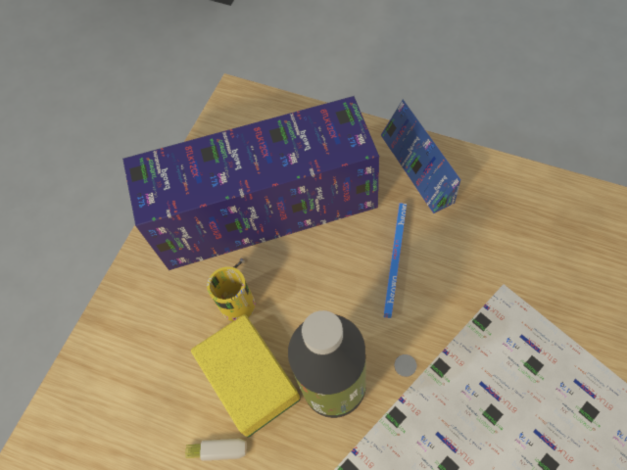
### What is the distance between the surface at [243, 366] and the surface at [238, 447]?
3.0 inches.

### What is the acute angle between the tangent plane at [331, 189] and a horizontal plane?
90°.

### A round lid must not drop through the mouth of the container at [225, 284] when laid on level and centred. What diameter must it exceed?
1.3 inches.

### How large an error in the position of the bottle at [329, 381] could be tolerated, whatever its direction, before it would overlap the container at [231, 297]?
3.4 inches.

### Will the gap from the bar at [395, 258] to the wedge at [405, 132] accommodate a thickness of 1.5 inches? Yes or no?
No.

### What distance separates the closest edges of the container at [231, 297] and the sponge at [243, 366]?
0.3 inches.

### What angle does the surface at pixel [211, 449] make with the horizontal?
1°.

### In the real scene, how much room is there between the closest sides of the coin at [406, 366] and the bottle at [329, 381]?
1.2 inches.

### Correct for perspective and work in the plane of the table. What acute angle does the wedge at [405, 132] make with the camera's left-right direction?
64°.

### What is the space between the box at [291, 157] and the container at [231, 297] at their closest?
1.8 inches.

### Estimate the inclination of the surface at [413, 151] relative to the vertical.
29°.

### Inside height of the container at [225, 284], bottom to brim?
2.3 inches.

